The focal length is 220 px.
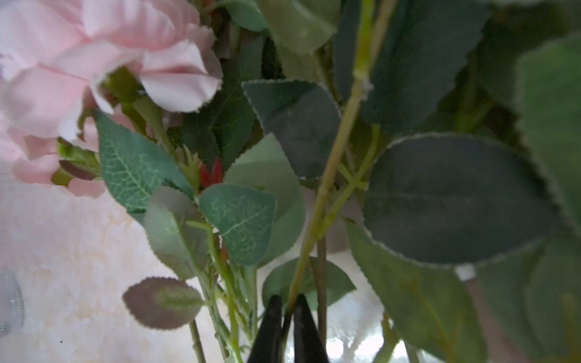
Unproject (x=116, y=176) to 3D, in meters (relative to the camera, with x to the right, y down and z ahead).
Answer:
(-0.069, -0.002, 0.086)

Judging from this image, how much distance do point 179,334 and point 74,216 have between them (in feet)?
0.559

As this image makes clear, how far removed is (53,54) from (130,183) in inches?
1.73

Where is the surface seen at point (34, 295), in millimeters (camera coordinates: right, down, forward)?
(-338, 140, 283)

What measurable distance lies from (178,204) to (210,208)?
0.042ft

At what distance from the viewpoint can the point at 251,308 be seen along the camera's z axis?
0.103m

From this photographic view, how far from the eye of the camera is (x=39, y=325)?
284 millimetres

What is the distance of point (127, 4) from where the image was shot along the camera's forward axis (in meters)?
0.070

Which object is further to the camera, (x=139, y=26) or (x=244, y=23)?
(x=244, y=23)

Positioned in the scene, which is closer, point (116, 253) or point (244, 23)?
point (244, 23)

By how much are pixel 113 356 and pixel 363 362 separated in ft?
0.825

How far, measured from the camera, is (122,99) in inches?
3.31

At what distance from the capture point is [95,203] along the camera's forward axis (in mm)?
213

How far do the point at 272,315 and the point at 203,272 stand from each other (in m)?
0.036

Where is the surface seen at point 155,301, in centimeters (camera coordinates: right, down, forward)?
(-5.2, 4.3, 8.3)

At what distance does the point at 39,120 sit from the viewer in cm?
8.0

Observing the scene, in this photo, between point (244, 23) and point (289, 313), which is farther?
point (244, 23)

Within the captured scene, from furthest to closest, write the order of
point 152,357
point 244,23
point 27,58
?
point 152,357, point 244,23, point 27,58

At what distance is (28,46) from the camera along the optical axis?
0.067m

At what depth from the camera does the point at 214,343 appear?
0.540ft

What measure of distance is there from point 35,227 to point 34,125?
0.985 ft

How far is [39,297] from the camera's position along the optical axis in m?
0.278

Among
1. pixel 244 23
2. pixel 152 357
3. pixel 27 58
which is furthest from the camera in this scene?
pixel 152 357
